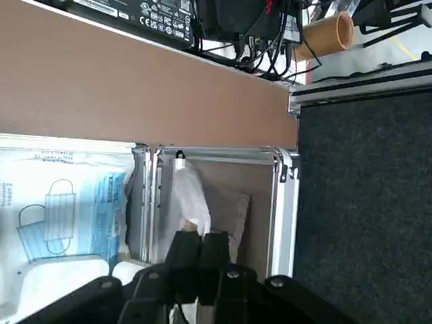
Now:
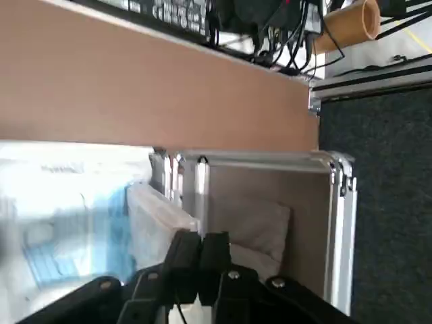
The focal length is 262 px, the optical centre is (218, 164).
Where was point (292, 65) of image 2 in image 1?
[272, 71]
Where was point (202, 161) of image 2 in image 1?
[180, 156]
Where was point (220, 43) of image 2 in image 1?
[204, 49]
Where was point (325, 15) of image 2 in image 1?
[305, 26]
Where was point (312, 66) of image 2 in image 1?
[292, 72]
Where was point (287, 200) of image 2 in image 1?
[247, 188]
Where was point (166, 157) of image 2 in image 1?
[147, 151]
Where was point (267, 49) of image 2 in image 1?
[248, 56]
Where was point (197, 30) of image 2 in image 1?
[182, 37]
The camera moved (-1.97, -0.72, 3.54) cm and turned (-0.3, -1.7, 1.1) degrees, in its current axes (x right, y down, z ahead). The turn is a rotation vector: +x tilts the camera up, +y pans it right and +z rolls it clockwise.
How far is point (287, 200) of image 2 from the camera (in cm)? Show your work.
In image 1: (247, 188)
Lens distortion: small
Corrected for the turn = (247, 188) rotated by (0.3, 1.7, -1.1) degrees = (255, 186)
Disparity in x = 255 − 287 = -32 px
Pixels from centre = 255 − 218 = 37 px
Depth = (focal length × move right − pixels from centre × move ahead) ÷ disparity = (262 × (-1.97) − 37 × 3.54) ÷ (-32) = (-516.14 − 130.98) ÷ (-32) = -647.12 ÷ (-32) = 20.2 cm
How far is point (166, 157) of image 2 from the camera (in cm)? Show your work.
In image 1: (147, 151)
Lens distortion: small
Corrected for the turn = (147, 151) rotated by (0.3, 1.7, -1.1) degrees = (155, 151)
Disparity in x = 155 − 166 = -11 px
Pixels from centre = 155 − 218 = -63 px
Depth = (focal length × move right − pixels from centre × move ahead) ÷ disparity = (262 × (-1.97) − (-63) × 3.54) ÷ (-11) = (-516.14 − (-223.02)) ÷ (-11) = -293.12 ÷ (-11) = 26.6 cm
